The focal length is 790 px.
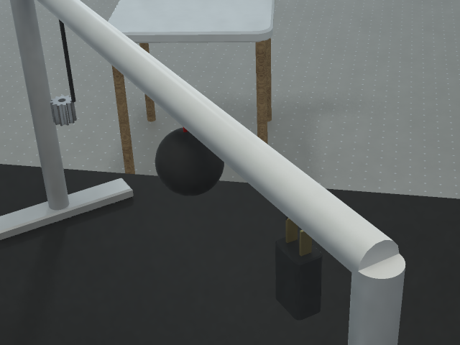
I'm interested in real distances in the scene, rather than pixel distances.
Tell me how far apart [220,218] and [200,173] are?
14.71 inches

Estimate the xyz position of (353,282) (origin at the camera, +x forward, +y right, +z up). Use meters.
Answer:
(0.334, 0.052, -0.047)

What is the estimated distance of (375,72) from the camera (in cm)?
283.8

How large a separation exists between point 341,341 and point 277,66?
7.568 ft

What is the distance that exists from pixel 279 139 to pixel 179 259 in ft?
5.54

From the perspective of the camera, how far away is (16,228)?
82.0 cm

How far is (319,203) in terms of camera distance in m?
0.35

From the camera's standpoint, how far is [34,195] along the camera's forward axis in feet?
2.92

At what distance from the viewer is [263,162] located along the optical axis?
0.39 meters

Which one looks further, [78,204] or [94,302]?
[78,204]

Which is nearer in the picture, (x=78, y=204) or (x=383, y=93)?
(x=78, y=204)

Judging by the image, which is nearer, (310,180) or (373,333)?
(373,333)

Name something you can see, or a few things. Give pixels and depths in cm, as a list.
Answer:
- ball (187, 164): 46.6 cm

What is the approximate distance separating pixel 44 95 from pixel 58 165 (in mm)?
81

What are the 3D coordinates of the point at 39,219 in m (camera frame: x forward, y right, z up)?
(0.830, -0.200, -0.050)

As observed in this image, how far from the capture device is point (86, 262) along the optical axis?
2.565 ft

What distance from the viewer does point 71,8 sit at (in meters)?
0.59

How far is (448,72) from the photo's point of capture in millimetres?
2820
